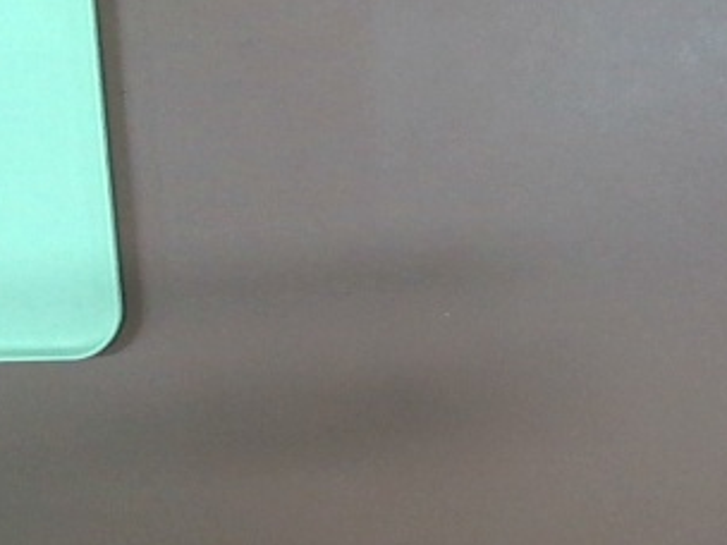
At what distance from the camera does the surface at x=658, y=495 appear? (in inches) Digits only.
23.7
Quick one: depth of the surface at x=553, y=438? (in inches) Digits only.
24.0
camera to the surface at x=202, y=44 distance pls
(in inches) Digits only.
24.2
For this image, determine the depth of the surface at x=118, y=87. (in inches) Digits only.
24.8
